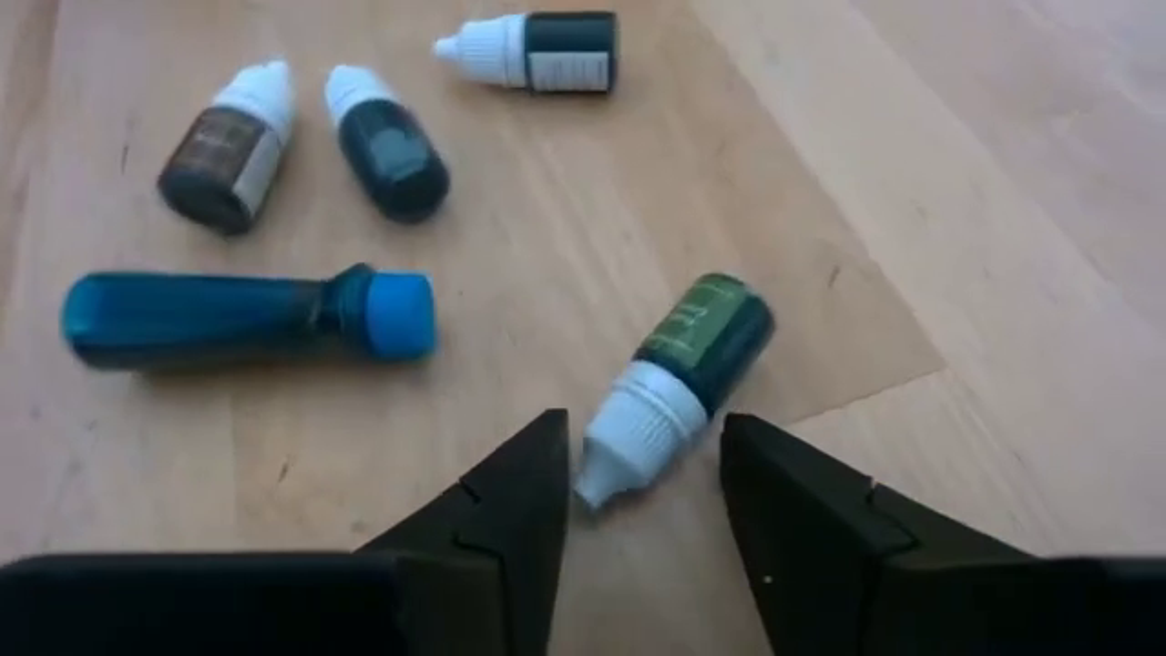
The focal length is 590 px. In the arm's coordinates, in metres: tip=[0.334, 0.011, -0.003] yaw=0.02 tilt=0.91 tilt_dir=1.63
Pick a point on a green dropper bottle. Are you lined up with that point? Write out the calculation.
Green dropper bottle: at (684, 365)
Where the gripper would land if lowered straight down: (643, 431)
Offset right in the image ≈ 0.007 m
Offset up in the image ≈ 0.009 m
Image right, in the arm's axes = (cos(yaw), sin(yaw)) = (cos(0.02), sin(0.02)) = (1.000, 0.020)
Image up, in the arm's axes = (-sin(yaw), cos(yaw)) = (-0.020, 1.000)
Move = offset right × image right + offset up × image up = 0.007 × (1.000, 0.020) + 0.009 × (-0.020, 1.000) = (0.007, 0.009) m
Target = tip + move = (0.334, 0.011) + (0.007, 0.009) = (0.341, 0.020) m
Distance to move = √(0.007² + 0.009²) = 0.011 m
Lined up (within 0.02 m)? 0.011 < 0.02, so yes
